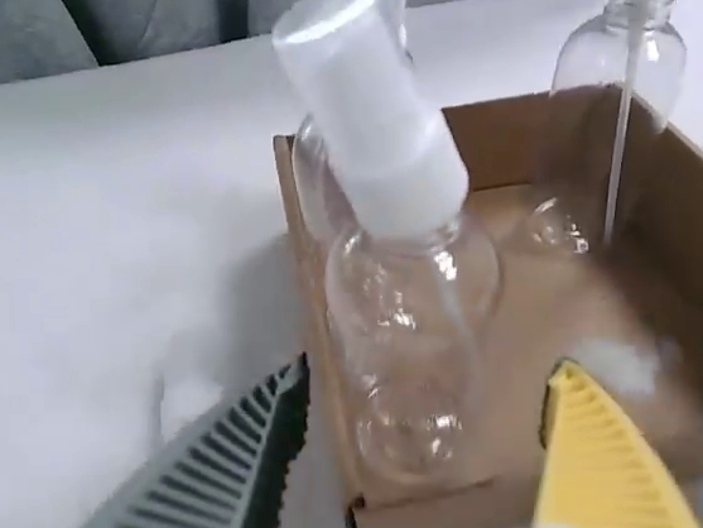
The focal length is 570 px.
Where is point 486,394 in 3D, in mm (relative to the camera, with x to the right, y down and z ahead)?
(47, 46, 203)

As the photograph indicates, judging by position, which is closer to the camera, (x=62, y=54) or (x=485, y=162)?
(x=485, y=162)

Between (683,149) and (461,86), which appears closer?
(683,149)

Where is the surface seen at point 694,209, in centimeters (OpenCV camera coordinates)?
(12.5, -2.0, 21.0)

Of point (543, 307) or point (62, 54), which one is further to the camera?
point (62, 54)

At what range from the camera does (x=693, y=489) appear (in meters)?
0.178

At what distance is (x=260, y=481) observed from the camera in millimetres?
94

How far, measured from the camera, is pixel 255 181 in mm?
268

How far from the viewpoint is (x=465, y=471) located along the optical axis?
7.34 inches

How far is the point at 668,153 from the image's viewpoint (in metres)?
0.216

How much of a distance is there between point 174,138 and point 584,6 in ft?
0.908

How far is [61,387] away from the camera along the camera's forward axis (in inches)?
7.97

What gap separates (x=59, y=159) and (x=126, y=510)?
0.240 m

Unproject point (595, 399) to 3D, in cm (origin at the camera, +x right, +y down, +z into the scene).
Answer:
(4.3, 2.4, 10.2)

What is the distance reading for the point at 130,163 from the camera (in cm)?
27.5

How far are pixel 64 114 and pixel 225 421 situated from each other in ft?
0.850

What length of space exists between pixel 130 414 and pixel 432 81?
0.744 ft

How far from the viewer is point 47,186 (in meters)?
0.266

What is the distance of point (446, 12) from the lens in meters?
0.363

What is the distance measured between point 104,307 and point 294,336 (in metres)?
0.076

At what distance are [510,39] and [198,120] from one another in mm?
192
